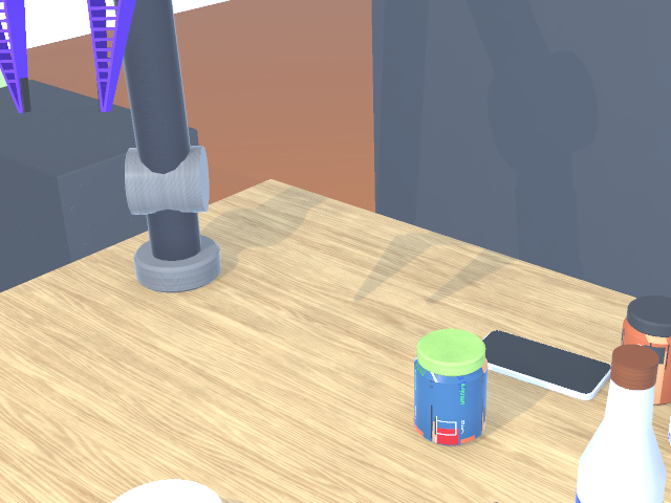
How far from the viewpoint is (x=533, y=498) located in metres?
0.87

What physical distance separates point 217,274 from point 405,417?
38.1 centimetres

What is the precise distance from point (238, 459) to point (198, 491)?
4.53 inches

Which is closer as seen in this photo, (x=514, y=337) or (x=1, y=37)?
(x=1, y=37)

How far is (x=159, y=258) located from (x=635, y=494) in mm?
734

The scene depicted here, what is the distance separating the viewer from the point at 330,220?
141.4 centimetres

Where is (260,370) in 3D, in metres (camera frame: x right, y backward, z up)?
(-0.081, -1.069, -0.129)

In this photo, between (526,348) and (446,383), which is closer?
(446,383)

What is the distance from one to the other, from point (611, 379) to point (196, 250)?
2.304 feet

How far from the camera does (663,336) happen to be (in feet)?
3.10

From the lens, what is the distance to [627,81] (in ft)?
4.53

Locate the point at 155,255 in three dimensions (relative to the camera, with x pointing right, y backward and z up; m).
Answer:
(-0.225, -1.243, -0.005)

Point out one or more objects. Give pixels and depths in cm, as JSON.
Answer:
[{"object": "bottle", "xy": [625, 436], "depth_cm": 65.6}, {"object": "jar", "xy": [450, 387], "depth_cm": 90.2}, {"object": "phone", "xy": [545, 365], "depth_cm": 104.2}]

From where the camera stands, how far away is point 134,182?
1.18 m

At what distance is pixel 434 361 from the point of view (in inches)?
35.45

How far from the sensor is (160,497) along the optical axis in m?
0.83

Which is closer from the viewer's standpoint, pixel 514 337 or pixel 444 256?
pixel 514 337

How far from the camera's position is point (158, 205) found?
1.20m
